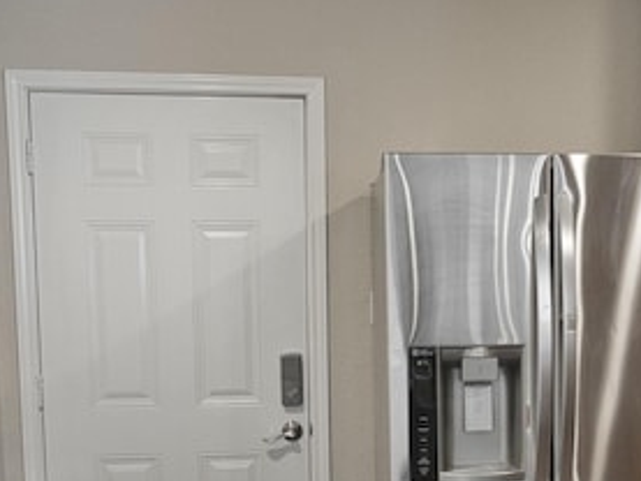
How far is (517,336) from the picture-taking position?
2400 millimetres

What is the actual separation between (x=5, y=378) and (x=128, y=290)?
494mm

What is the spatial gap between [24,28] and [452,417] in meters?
1.91

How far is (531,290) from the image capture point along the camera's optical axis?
2394mm

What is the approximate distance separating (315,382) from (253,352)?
241 millimetres

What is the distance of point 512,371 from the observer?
2.43 m

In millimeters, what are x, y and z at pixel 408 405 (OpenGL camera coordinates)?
(238, -450, -2416)

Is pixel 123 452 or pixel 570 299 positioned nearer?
pixel 570 299

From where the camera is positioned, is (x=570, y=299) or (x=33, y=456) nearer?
(x=570, y=299)

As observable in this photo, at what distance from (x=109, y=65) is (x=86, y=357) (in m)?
0.98

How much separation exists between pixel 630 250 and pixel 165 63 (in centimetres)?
169

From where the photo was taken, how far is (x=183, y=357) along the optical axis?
10.5 feet

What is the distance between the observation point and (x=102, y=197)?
10.6 feet

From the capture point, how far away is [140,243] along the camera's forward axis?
322cm

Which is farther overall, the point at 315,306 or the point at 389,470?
the point at 315,306

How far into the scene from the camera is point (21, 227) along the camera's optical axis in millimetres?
3195

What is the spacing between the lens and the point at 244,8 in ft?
10.6

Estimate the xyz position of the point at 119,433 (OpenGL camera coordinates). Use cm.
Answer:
(-68, -67, -321)

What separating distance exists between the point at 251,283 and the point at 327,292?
10.4 inches

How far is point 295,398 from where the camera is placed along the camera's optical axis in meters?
3.20

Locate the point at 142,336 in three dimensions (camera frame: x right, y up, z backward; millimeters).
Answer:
(-598, -337, -3213)
